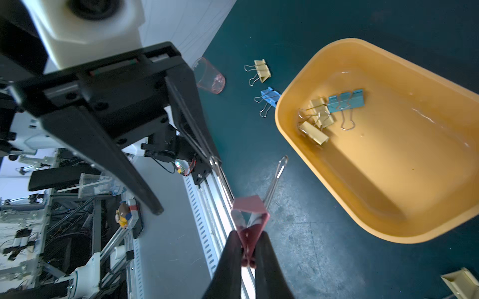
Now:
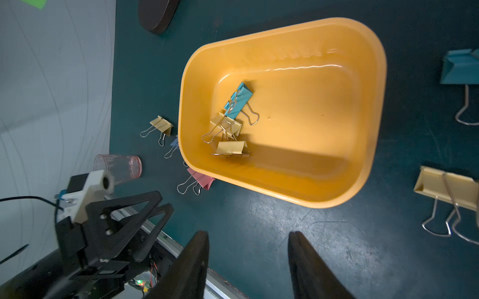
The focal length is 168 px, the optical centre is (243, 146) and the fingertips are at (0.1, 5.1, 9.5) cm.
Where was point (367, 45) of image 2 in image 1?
out of view
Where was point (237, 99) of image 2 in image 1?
[346, 100]
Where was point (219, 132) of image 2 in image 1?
[313, 115]
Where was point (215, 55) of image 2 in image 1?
[356, 51]
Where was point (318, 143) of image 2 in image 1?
[389, 185]
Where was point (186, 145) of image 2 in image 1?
[282, 106]
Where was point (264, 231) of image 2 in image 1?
[292, 206]
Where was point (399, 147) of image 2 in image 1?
[458, 242]
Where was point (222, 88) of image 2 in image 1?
[338, 80]
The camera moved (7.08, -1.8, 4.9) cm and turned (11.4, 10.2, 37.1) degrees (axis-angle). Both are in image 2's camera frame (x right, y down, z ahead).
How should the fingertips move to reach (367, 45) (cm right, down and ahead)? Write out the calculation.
Match in image 1: out of view, so can't triangulate
Depth ≈ 14.2 cm
Right of the camera ≈ 10.5 cm
Down from the camera ≈ -8.0 cm
From the fingertips = (right, down, depth) − fingertips = (10.5, -8.0, 14.2) − (0.1, 5.1, 9.5) = (10.4, -13.1, 4.7) cm
Between the fingers? no
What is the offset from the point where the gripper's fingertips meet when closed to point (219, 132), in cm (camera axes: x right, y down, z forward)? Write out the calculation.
Match in image 1: (313, 115)
Lens distortion: small
Without the rotation = (313, 115) rotated by (-11.4, -10.2, -37.1) degrees = (260, 123)
Shift in x = 260 − 219 = 41 px
Pixels from centre = 260 − 243 = 17 px
Depth = (focal length × move right − pixels from centre × move ahead) ÷ shift = (168 × 7.08 − 17 × 4.9) ÷ 41 = (1189.44 − 83.3) ÷ 41 = 1106.14 ÷ 41 = 27.0 cm
Right of the camera ≈ -3.8 cm
Down from the camera ≈ -2.1 cm
From the fingertips = (right, down, depth) − fingertips = (-3.8, -2.1, 27.0) − (0.1, 5.1, 9.5) = (-3.9, -7.2, 17.5) cm
Between the fingers? no
